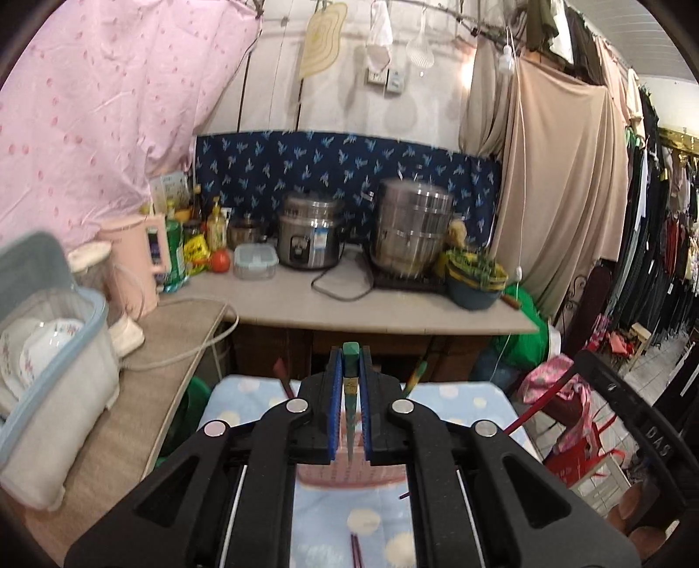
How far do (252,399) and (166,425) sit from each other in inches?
7.80

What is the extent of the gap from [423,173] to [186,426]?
4.320ft

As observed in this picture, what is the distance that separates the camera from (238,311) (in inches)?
27.41

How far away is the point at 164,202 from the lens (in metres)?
0.832

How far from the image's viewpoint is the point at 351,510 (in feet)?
1.002

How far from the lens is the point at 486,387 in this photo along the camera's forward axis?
58.2 cm

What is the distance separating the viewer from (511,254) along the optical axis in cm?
110.3

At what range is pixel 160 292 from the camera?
66.9 centimetres

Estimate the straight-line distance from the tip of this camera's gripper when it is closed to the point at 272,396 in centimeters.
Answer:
45.7

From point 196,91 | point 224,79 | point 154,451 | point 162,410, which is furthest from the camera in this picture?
point 224,79

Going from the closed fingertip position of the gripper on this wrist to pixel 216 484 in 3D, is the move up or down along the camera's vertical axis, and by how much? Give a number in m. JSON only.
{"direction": "down", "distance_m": 0.017}

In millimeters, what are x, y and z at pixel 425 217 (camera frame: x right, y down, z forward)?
(241, -211, 826)

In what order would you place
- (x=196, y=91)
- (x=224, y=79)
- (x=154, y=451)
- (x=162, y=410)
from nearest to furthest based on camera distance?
(x=154, y=451) → (x=162, y=410) → (x=196, y=91) → (x=224, y=79)

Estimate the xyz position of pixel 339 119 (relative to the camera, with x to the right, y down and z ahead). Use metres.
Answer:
(-0.050, -0.759, 1.077)

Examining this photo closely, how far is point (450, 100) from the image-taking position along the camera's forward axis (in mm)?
1060

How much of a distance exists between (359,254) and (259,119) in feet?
2.645

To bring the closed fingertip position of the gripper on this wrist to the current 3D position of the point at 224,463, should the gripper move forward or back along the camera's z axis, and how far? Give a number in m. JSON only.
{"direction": "back", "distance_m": 0.073}

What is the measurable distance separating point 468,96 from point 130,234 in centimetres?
147.9

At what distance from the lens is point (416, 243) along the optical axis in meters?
0.865

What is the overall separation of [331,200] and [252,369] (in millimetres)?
686

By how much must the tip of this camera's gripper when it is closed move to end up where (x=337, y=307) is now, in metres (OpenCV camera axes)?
(-0.038, 0.036, 0.660)

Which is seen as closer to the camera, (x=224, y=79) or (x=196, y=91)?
(x=196, y=91)

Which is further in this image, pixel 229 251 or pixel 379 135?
pixel 379 135

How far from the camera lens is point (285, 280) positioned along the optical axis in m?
0.897

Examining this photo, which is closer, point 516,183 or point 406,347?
point 406,347

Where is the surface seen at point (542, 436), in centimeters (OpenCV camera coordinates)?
(102.4, 81.8, 98.2)

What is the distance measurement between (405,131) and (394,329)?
952 millimetres
